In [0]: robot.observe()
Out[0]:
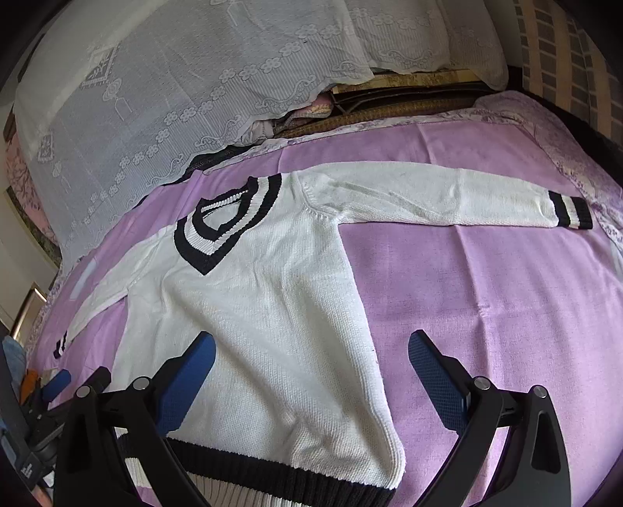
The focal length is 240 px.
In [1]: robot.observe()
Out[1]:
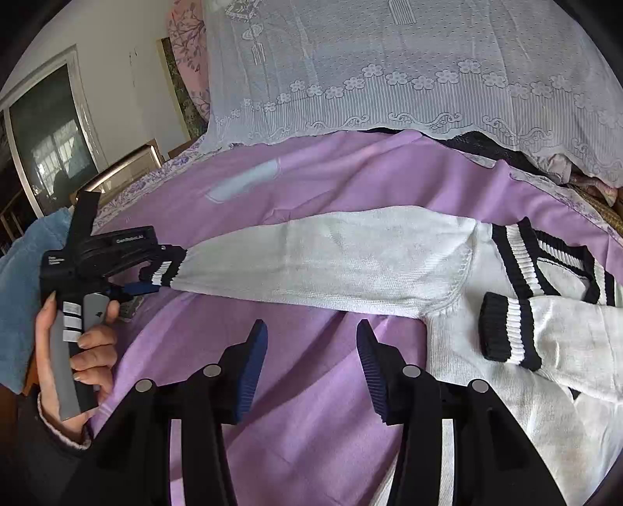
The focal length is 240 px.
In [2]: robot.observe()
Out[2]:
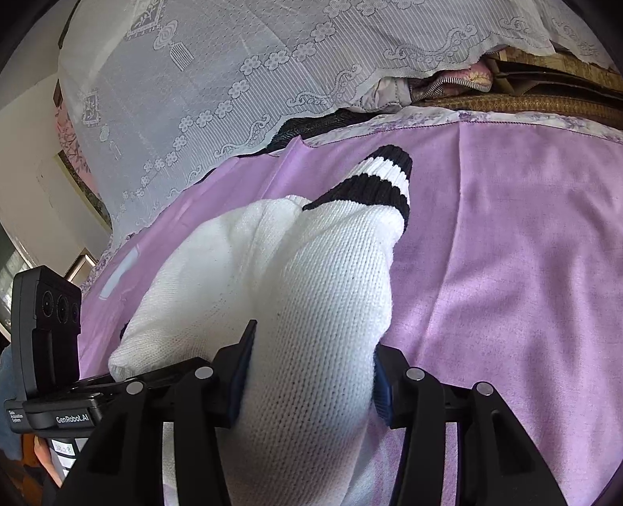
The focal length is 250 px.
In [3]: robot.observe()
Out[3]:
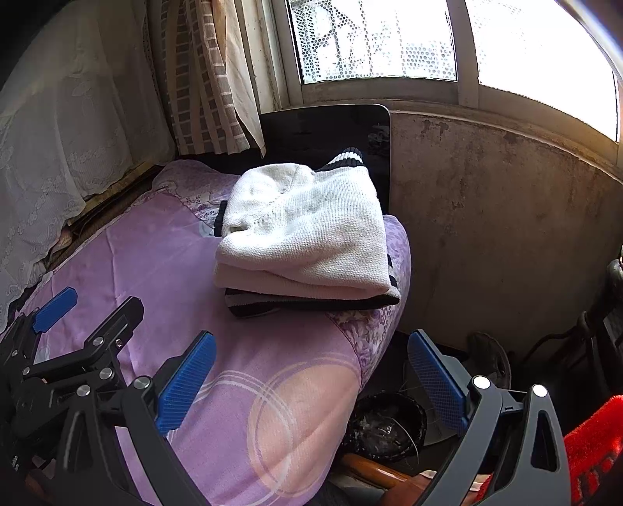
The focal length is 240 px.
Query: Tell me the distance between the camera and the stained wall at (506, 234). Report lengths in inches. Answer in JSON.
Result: {"value_in": 17}
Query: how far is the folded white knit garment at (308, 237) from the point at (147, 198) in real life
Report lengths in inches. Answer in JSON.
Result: {"value_in": 24}
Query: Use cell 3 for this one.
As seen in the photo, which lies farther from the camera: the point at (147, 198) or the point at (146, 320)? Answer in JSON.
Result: {"value": "point at (147, 198)"}
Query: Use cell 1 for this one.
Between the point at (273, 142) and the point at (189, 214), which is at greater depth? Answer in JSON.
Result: {"value": "point at (273, 142)"}
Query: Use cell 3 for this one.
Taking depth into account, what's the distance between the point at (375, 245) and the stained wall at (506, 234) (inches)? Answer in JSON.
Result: {"value_in": 19}
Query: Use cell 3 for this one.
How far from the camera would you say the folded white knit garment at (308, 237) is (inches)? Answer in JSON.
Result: {"value_in": 8}
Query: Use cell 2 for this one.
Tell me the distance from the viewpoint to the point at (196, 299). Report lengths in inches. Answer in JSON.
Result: {"value_in": 6}
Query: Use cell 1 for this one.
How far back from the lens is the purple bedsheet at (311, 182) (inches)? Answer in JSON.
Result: {"value_in": 16}
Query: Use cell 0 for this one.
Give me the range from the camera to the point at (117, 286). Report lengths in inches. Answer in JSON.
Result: {"value_in": 11}
